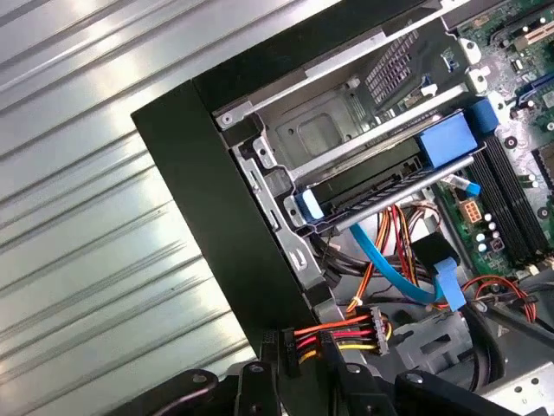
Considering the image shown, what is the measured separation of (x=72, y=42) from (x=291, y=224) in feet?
1.036

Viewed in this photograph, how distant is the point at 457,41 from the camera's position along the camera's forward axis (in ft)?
0.593

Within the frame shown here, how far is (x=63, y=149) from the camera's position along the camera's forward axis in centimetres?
34.6

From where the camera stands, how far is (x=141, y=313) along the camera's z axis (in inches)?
13.81

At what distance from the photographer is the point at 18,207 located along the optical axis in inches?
13.70

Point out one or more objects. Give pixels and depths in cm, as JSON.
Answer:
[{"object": "bayed disk", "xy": [386, 178], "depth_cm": 19.0}]

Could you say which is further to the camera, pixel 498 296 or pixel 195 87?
pixel 498 296

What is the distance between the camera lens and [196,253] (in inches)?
13.77

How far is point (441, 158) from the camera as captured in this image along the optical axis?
0.185 m

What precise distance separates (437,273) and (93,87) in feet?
1.174

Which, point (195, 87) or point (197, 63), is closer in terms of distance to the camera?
point (195, 87)

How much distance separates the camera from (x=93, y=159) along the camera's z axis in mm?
347

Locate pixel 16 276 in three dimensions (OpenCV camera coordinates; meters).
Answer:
(-0.270, 0.066, 0.350)

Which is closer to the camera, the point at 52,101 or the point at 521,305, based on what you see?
the point at 521,305

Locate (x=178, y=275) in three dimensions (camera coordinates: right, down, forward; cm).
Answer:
(-10.1, 6.4, 35.0)

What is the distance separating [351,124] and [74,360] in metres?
0.373

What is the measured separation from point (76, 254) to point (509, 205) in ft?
1.416

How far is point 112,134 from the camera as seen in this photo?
34.6 centimetres
